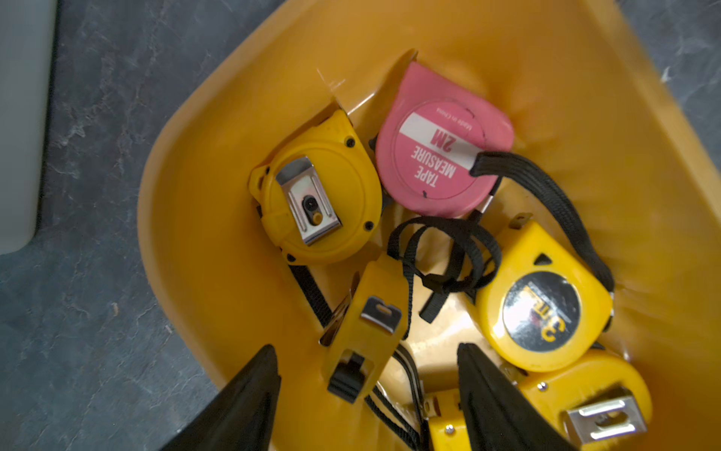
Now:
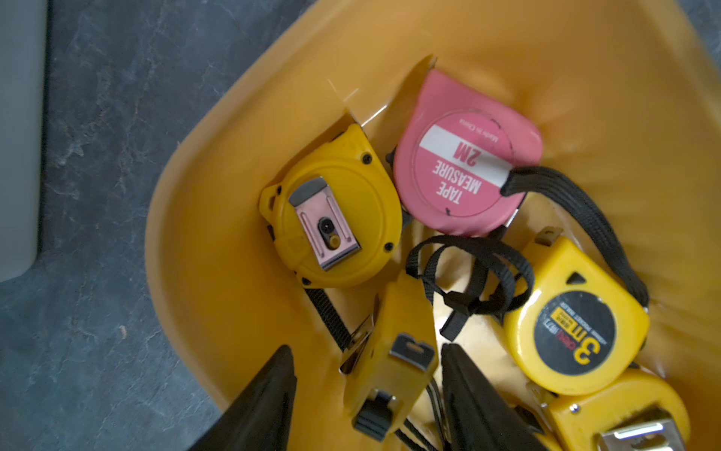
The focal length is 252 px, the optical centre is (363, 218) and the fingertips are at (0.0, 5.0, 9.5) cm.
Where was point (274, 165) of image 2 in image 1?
[264, 148]
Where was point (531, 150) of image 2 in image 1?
[503, 139]
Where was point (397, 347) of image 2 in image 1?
[368, 309]
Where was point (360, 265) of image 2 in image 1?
[341, 241]
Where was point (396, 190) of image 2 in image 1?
[378, 174]
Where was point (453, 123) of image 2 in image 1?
[431, 111]
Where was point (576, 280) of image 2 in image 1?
[543, 261]
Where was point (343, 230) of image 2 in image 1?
[325, 207]
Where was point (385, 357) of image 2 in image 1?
[356, 319]
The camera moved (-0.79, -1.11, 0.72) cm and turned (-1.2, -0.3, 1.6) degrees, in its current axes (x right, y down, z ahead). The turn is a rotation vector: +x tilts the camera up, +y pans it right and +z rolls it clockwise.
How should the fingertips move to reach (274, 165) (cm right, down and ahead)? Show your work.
Match in image 1: (264, 148)
Lens distortion: small
With the camera's turn undone = (264, 148) rotated by (1.2, 0.3, -1.6) degrees = (263, 145)
Parallax in y = 145 − 165 = -20 px
Pixels from centre = 145 − 218 = -73 px
Depth = (focal length × move down − pixels from centre × move ahead) / parallax = (252 × (-1.11) − (-73) × 0.72) / (-20) = (-279.72 − (-52.56)) / (-20) = -227.16 / (-20) = 11.4 cm
Right of the camera ≈ -4.0 cm
Down from the camera ≈ -2.2 cm
From the fingertips = (right, down, depth) − fingertips = (-4.0, -2.2, 11.4) − (0.0, 5.0, 9.5) = (-4.0, -7.2, 1.9) cm
Would closing now pinch that exact spot? no
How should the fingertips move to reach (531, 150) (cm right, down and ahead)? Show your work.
Match in image 1: (503, 139)
Lens distortion: small
With the camera's turn undone = (503, 139) rotated by (1.2, 0.3, -1.6) degrees = (503, 129)
Parallax in x = 503 − 531 = -28 px
Pixels from centre = 503 − 363 = 140 px
Depth = (focal length × move right − pixels from centre × move ahead) / parallax = (252 × (-0.79) − 140 × 0.72) / (-28) = (-199.08 − 100.8) / (-28) = -299.88 / (-28) = 10.7 cm
Right of the camera ≈ 7.1 cm
Down from the camera ≈ -2.7 cm
From the fingertips = (right, down, depth) − fingertips = (7.1, -2.7, 10.7) − (0.0, 5.0, 9.5) = (7.1, -7.7, 1.2) cm
Would closing now pinch that exact spot? no
